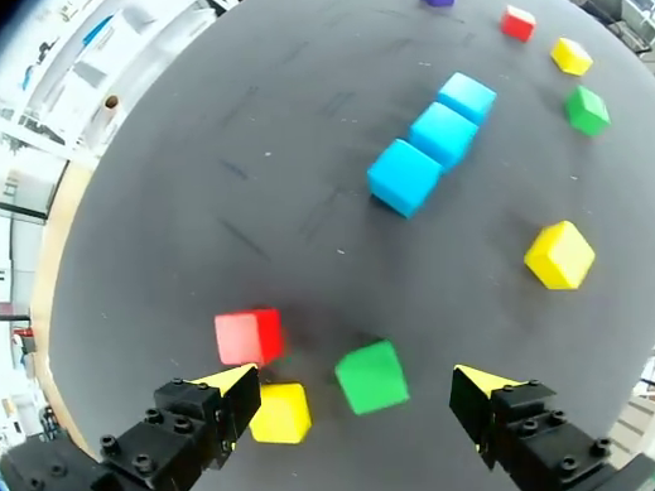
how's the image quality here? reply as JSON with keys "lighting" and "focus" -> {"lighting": "bright, background partly washed out", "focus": "slightly soft but objects are clear"}
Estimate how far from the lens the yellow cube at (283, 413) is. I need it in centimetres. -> 12.8
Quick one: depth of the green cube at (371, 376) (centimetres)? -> 12.1
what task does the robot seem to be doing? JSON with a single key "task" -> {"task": "probably picking up or arranging coloured blocks on a table"}
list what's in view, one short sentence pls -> Red, yellow, green, blue and purple blocks on a dark round-edged table, with black gripper fingers with yellow tips and a cluttered white background.
